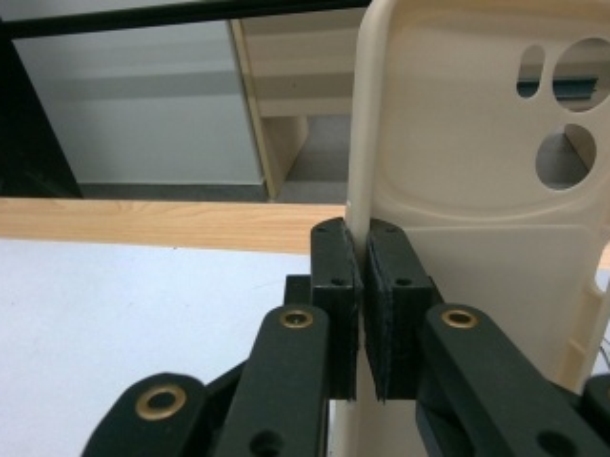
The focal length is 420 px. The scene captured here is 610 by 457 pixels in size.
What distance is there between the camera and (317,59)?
1231mm

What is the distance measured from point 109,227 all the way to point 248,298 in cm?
20.4

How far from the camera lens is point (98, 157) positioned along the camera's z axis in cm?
159.9

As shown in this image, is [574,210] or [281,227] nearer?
[574,210]

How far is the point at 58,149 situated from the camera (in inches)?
51.09

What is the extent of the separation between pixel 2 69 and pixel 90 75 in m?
0.272

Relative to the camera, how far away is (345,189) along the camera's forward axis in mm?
1533

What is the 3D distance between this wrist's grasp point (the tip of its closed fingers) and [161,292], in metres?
0.211

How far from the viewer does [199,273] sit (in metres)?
0.298

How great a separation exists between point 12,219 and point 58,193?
109.9 cm

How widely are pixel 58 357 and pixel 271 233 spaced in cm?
17.6

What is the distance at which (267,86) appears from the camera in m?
1.320

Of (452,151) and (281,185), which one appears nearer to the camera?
(452,151)

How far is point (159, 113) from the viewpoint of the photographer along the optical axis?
1.425 meters

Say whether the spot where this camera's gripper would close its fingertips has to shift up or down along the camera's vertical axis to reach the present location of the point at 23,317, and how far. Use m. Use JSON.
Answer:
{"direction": "down", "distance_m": 0.054}

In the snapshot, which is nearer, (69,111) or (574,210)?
(574,210)

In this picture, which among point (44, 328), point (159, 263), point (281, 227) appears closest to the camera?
point (44, 328)

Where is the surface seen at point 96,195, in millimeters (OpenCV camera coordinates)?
(-833, -133, 1680)

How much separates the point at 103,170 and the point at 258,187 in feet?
2.042

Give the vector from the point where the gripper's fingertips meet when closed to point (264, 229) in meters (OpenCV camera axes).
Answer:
(-0.048, -0.005, 0.254)

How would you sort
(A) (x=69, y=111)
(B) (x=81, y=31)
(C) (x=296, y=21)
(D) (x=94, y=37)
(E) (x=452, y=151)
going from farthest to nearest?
(A) (x=69, y=111) > (D) (x=94, y=37) > (C) (x=296, y=21) > (B) (x=81, y=31) > (E) (x=452, y=151)

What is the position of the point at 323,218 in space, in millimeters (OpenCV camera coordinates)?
(17, -9, 372)

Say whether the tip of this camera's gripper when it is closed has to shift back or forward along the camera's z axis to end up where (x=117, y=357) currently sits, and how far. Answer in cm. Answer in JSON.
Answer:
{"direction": "forward", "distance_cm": 13.3}

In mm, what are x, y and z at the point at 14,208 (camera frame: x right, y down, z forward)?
(-320, -22, 464)

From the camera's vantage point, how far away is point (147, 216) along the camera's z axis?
410 mm

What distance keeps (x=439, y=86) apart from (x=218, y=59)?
1317mm

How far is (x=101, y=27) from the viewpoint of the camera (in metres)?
0.984
